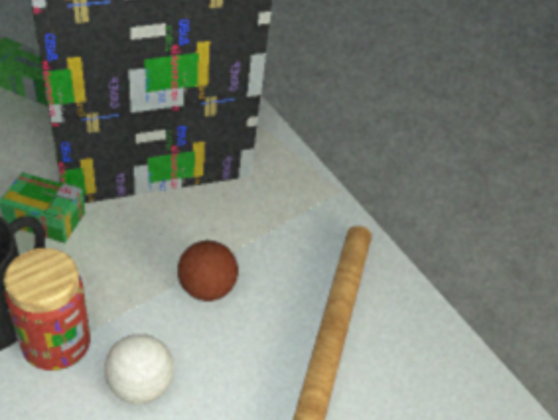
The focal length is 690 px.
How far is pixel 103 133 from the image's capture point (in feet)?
2.142

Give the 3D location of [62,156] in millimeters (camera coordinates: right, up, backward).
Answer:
(-211, 52, -655)

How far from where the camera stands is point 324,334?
0.602 meters

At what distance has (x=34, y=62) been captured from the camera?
808 millimetres

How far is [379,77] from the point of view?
82.82 inches

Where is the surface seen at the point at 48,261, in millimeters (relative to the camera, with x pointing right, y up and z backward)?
(-182, -40, -524)

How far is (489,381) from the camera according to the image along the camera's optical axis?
24.32 inches

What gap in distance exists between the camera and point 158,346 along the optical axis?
0.540m

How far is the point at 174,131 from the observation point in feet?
2.238

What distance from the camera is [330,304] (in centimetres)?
62.8

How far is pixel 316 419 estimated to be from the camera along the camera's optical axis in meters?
0.543
